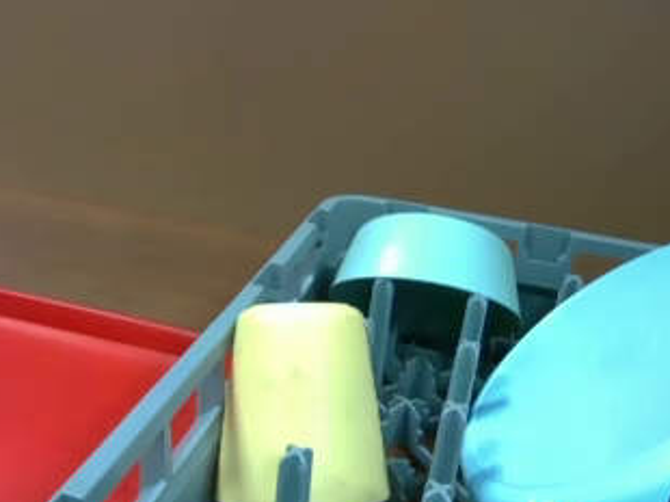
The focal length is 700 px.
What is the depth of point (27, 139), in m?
0.710
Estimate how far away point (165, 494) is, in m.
0.273
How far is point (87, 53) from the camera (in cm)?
65.6
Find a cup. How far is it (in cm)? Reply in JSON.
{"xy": [301, 399], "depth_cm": 28.7}
